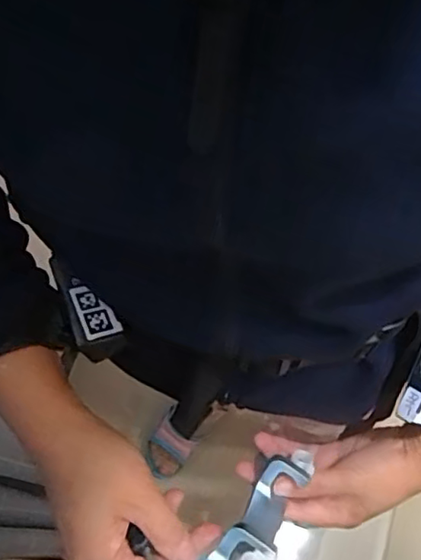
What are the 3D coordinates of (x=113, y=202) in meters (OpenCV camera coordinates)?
(-0.063, -0.050, 0.393)

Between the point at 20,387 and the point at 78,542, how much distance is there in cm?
9.2

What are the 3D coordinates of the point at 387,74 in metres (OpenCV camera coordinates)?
(0.055, -0.064, 0.185)

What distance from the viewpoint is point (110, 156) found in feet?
1.290

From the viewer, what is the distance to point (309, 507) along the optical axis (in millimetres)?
452

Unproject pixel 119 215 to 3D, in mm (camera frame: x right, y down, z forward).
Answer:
(-59, -41, 392)

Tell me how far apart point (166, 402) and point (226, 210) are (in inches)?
40.57

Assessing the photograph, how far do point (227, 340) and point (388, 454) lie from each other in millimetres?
208

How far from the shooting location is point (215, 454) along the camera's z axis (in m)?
1.146

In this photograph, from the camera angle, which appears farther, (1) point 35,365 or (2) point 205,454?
(2) point 205,454

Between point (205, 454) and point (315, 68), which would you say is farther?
point (205, 454)

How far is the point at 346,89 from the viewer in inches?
7.38

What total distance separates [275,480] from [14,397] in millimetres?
212

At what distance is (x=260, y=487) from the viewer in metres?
0.442

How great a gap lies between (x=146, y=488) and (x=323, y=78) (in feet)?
0.815

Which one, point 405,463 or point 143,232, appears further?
point 405,463

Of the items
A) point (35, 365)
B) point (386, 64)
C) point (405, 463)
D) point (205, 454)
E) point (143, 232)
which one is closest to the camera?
point (386, 64)

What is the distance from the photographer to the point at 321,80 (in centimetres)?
18.7

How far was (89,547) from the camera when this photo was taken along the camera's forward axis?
0.324 meters

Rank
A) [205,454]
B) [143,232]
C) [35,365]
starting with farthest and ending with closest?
[205,454], [143,232], [35,365]

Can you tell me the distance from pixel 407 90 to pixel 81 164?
25.2 cm

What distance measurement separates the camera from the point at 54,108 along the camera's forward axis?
14.97 inches

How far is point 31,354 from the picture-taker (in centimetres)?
34.4
